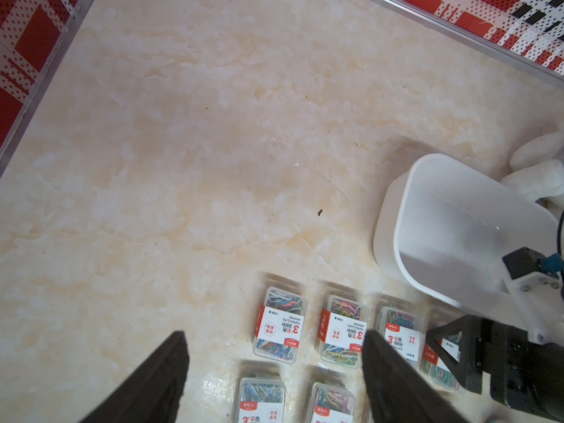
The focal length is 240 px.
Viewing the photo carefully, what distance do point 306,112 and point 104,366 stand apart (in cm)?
38.5

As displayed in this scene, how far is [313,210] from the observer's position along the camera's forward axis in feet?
1.082

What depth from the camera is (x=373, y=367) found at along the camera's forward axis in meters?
0.086

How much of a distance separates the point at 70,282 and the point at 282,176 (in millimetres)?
272

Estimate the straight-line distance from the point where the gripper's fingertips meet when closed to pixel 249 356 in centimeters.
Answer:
22.2

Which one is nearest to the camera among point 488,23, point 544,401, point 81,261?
point 544,401

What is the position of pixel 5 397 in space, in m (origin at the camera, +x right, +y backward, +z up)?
(-0.274, -0.226, -0.172)

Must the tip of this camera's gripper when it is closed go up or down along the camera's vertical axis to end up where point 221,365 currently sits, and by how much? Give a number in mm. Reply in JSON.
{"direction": "down", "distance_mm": 118}

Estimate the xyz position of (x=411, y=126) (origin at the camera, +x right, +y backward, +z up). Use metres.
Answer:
(0.208, -0.390, 0.128)

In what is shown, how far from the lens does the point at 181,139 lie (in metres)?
0.305

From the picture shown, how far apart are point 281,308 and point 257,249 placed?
72mm

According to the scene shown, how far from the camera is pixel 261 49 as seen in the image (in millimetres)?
352

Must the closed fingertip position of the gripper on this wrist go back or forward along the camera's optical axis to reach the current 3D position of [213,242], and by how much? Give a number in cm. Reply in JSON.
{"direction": "forward", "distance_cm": 19.8}

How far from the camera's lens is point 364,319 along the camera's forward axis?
30.3cm

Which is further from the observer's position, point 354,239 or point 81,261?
point 354,239

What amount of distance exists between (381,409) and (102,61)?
0.422m

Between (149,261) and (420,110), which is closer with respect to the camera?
(149,261)

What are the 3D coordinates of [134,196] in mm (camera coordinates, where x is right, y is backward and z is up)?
(-180, -282, 17)

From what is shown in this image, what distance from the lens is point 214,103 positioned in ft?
1.058

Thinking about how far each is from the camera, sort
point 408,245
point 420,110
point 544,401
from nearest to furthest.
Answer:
point 544,401 < point 408,245 < point 420,110

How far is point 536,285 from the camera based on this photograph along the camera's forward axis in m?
0.259

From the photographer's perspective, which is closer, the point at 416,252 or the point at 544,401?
the point at 544,401

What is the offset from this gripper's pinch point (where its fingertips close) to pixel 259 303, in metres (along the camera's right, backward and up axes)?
(-0.025, -0.200, -0.057)

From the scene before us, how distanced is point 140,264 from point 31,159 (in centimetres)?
16.9

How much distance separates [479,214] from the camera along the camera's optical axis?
378 mm

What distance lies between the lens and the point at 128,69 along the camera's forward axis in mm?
303

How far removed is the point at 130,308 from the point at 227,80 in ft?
0.983
